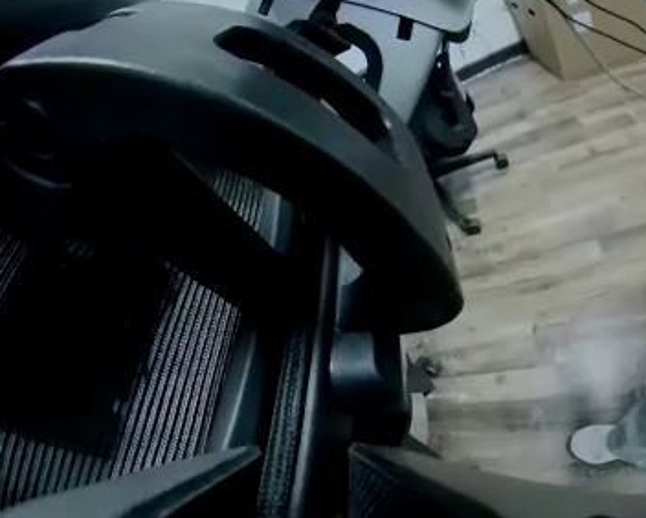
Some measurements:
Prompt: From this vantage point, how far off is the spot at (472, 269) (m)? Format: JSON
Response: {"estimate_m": 1.093}

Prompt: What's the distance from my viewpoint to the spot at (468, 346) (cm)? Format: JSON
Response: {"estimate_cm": 92.6}

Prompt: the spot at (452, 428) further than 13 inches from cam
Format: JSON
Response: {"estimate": true}

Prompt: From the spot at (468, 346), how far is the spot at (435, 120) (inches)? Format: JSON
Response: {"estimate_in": 31.5}

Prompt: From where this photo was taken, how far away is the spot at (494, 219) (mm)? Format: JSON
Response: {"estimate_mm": 1150}

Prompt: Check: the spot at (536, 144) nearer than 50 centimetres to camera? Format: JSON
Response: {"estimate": false}

